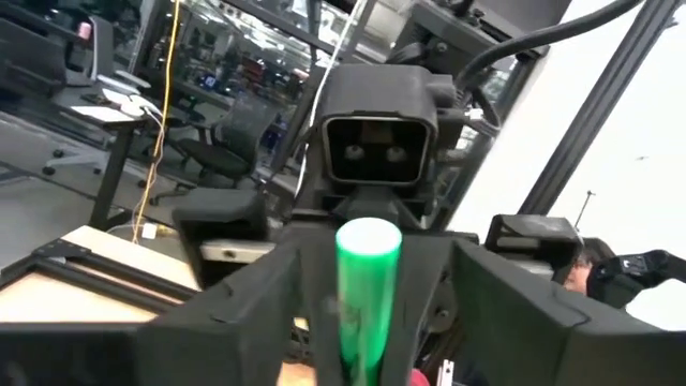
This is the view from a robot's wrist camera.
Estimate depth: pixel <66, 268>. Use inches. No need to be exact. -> 23 in, roughly.
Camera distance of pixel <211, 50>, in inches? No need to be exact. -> I'd say 121 in.
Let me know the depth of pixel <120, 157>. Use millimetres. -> I'd estimate 1816 mm.
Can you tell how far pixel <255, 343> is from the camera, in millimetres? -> Approximately 62 mm.
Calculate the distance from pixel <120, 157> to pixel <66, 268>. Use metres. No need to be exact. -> Roughly 1.47 m in a straight line.
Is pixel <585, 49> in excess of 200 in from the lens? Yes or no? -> No.
